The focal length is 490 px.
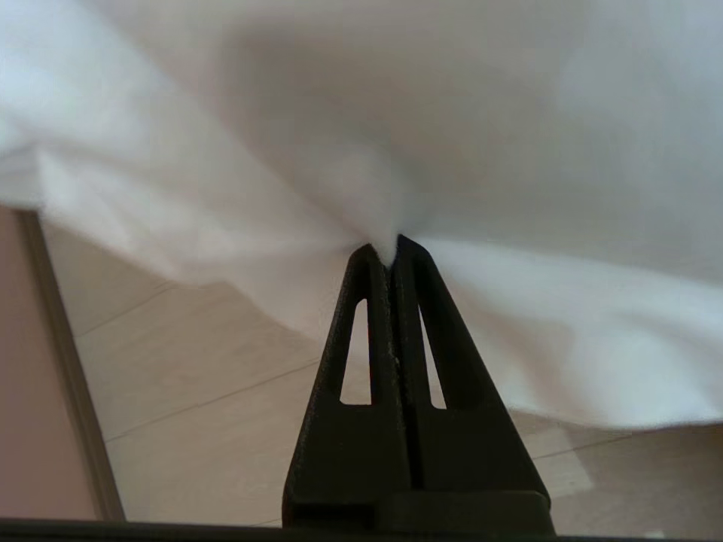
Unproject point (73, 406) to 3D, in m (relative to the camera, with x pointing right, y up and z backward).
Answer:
(-0.527, -0.249, -0.867)

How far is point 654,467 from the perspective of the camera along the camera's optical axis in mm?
529

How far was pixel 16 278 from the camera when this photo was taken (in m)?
0.879

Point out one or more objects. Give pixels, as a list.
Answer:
- duvet [538,189]

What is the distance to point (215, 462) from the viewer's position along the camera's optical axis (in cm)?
76.9

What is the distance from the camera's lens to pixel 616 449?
21.32 inches

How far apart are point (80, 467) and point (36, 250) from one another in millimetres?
402

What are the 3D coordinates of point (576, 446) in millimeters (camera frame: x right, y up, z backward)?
(242, -198, -556)

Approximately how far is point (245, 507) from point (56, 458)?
1.185 ft

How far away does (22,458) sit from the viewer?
2.587 feet

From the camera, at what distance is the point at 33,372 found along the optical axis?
0.852 metres

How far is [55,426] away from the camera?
0.843 metres

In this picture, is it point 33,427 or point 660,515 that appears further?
point 33,427

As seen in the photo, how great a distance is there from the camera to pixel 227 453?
75.7 centimetres

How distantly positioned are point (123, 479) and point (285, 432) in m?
0.373

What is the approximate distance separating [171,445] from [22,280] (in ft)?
1.390
